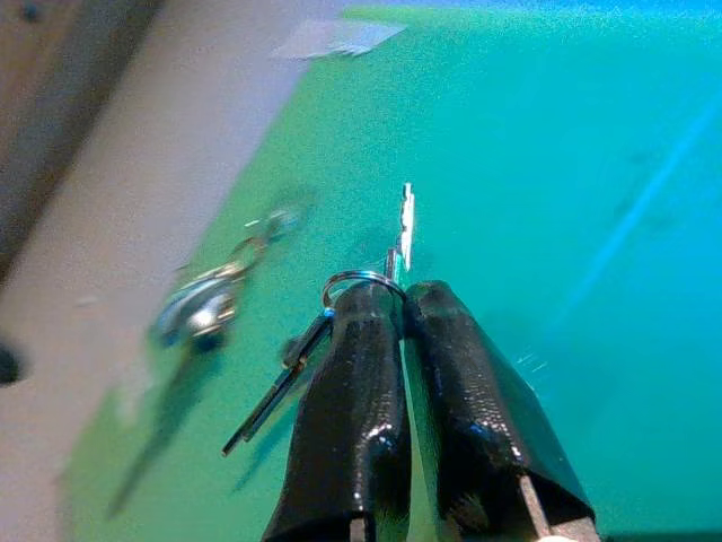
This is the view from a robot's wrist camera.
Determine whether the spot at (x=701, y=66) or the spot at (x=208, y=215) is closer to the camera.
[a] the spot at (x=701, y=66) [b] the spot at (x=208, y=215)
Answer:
a
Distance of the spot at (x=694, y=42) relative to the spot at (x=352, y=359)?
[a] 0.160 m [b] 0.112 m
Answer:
a
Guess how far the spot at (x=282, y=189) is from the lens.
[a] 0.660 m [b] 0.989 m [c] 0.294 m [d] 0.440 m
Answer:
c
